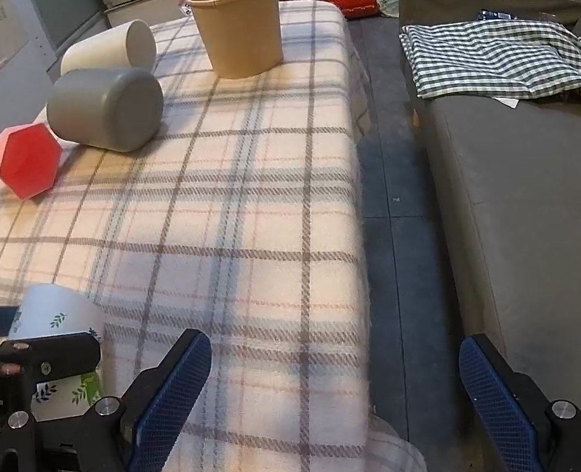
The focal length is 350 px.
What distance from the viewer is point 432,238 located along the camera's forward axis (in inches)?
29.54

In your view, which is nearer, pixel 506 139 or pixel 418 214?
pixel 506 139

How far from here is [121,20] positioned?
5.036ft

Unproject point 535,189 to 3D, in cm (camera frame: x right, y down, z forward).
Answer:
(36.5, -7.3, 43.3)

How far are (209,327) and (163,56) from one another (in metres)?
0.349

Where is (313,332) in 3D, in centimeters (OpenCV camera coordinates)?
(1.1, 4.8, 17.2)

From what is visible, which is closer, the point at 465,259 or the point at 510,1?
the point at 465,259

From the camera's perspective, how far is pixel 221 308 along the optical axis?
18.7 centimetres

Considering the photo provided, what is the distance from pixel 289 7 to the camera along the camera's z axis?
0.405 metres

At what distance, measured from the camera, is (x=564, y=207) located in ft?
1.336

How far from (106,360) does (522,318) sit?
421mm

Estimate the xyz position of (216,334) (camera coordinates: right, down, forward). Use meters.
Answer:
(-0.040, 0.052, 0.179)

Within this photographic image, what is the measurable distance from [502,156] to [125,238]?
0.530m

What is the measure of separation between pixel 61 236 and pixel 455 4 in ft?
3.129

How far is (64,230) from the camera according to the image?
9.49 inches

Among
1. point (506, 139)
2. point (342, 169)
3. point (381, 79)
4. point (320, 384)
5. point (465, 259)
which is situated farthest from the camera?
point (381, 79)

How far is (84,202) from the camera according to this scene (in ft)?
0.830

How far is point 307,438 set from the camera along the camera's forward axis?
0.144 metres

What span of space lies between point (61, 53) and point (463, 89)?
1.736 metres

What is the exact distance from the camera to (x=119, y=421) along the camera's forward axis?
0.228 ft

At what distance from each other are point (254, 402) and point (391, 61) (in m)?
1.343

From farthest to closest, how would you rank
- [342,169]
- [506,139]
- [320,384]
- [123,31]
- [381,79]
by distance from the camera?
[381,79] → [506,139] → [123,31] → [342,169] → [320,384]

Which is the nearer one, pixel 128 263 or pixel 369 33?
pixel 128 263
